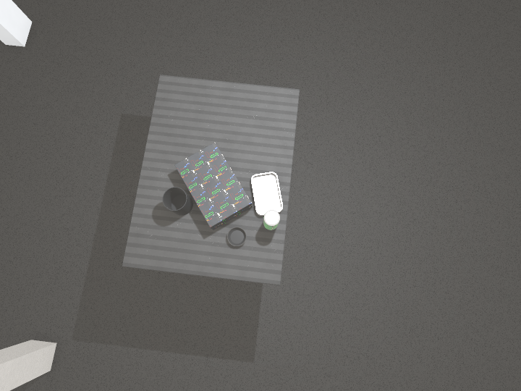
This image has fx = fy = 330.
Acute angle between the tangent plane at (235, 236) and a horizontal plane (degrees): 1
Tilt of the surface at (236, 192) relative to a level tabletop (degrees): 0
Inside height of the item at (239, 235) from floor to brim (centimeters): 1.8
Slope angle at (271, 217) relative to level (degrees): 0
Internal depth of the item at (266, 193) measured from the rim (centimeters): 2.2
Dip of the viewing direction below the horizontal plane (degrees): 78
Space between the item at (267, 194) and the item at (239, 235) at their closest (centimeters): 7.7
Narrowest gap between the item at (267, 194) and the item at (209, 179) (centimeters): 1.1
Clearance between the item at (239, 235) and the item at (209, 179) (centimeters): 3.1
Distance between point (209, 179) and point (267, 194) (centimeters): 22.1
